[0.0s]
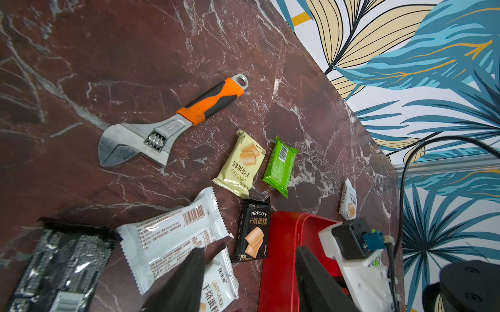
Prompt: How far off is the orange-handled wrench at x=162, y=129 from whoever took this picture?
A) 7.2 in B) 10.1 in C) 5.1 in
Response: A

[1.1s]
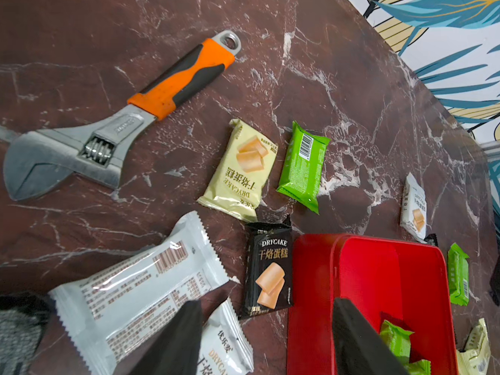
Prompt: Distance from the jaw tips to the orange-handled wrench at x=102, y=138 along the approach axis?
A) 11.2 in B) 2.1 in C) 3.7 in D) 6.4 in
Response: C

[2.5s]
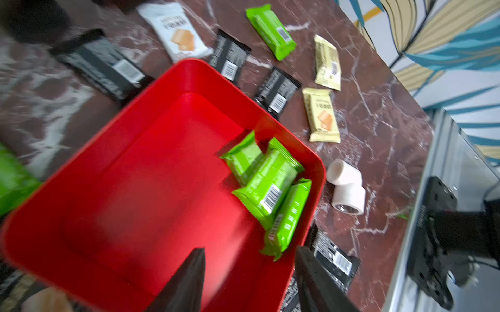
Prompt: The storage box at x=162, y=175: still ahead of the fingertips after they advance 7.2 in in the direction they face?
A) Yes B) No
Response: B

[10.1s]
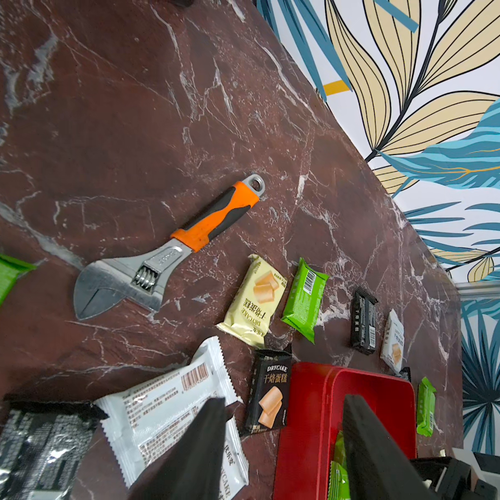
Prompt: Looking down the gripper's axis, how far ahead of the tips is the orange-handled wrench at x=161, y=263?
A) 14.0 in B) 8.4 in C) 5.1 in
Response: C

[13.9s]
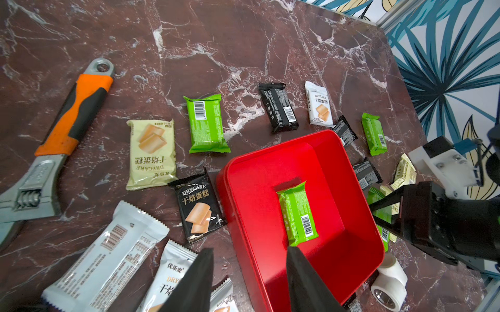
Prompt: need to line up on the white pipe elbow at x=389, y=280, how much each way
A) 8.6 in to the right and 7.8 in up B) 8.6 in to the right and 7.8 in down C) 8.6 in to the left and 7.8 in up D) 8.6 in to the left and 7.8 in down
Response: B

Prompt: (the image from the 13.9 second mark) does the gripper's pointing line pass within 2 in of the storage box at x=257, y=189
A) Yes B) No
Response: B

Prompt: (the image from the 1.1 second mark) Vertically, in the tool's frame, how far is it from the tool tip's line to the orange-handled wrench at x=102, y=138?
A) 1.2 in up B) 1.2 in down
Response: A

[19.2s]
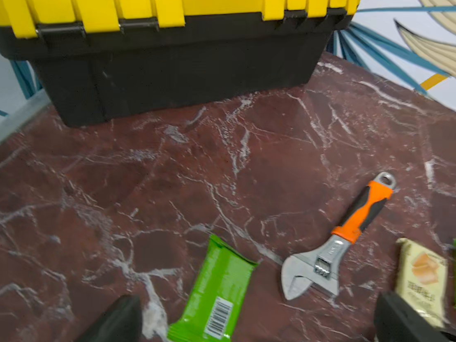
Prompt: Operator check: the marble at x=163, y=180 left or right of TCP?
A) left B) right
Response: A

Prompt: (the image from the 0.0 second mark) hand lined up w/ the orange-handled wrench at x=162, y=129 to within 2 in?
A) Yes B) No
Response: B

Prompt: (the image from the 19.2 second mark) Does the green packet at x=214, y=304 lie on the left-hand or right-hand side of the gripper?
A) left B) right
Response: A

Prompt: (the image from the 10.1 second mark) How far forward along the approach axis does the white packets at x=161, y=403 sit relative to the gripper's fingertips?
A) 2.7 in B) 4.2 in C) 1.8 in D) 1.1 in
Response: A

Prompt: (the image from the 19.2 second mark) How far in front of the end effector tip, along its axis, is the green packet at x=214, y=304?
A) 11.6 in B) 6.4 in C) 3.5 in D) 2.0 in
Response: C

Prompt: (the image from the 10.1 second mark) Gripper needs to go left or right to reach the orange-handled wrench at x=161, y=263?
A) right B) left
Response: B

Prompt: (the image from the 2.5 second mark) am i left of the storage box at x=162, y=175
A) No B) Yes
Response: A

